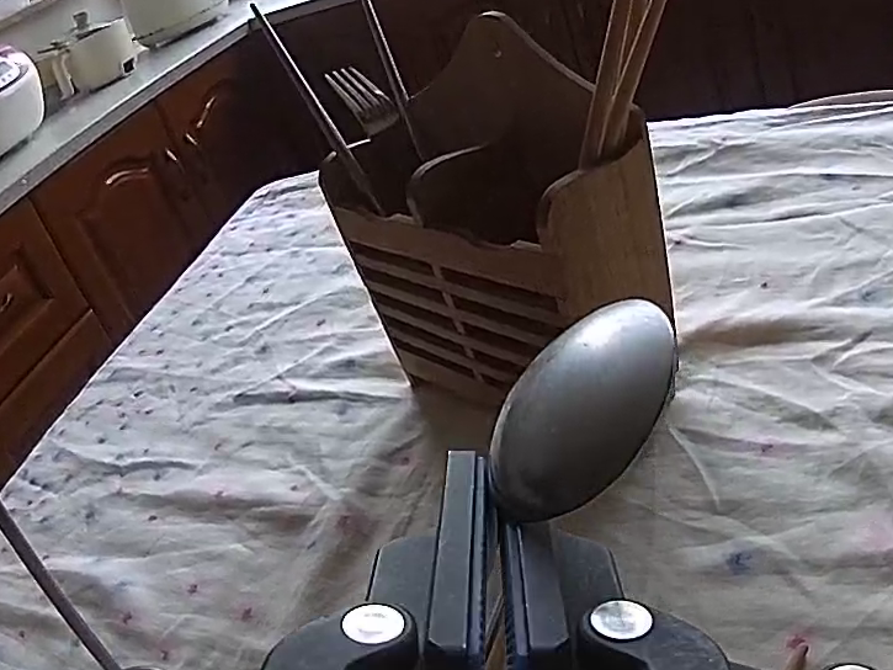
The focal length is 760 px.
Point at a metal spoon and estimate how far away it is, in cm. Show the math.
Position in the image: (591, 395)
Edges: (504, 512), (661, 308)
Size in pixels = √((661 - 504)² + (512 - 308)²) = 257 px
Real size ≈ 3.7 cm
Depth = focal length × real size / size in pixels = 760 × 3.7 / 257 = 10.9 cm
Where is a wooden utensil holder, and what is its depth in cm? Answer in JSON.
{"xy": [468, 312], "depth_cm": 33.4}
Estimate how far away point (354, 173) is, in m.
0.360
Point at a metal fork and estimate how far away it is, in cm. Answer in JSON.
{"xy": [359, 95], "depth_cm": 38.0}
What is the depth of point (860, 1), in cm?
119.4
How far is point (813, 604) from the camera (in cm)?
24.2
